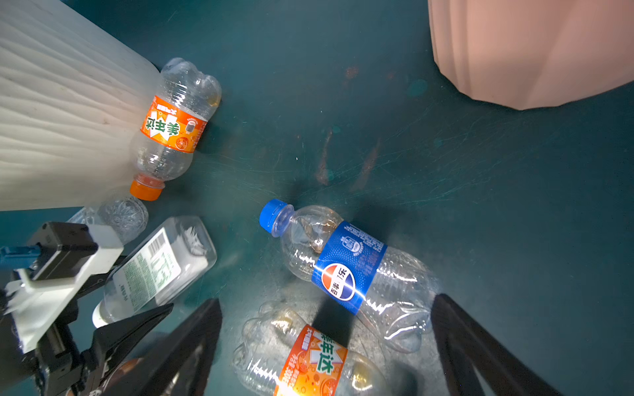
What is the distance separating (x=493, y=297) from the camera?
180 millimetres

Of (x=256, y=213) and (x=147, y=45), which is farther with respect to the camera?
(x=147, y=45)

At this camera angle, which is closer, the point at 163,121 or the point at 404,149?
the point at 404,149

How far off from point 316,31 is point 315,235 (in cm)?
21.5

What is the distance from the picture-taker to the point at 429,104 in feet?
0.689

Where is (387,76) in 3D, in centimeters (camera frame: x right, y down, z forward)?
(6.9, -9.8, 22.5)

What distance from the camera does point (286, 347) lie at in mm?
178

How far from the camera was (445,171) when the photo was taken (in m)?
0.200

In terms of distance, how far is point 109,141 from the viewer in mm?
244

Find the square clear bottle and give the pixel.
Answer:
[161,267]

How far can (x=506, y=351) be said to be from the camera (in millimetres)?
64

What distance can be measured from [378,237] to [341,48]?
0.190 metres

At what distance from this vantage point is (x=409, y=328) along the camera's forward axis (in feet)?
0.488

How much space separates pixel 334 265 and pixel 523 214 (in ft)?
0.516

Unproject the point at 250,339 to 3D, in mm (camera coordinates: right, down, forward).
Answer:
(-57, 124, 186)

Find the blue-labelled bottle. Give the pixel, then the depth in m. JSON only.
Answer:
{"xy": [346, 271], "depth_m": 0.162}

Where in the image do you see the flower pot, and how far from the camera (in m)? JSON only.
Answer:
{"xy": [532, 51], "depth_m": 0.111}

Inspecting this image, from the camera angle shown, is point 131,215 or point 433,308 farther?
point 131,215

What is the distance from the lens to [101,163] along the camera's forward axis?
9.76 inches

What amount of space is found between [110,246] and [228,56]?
23.6 cm
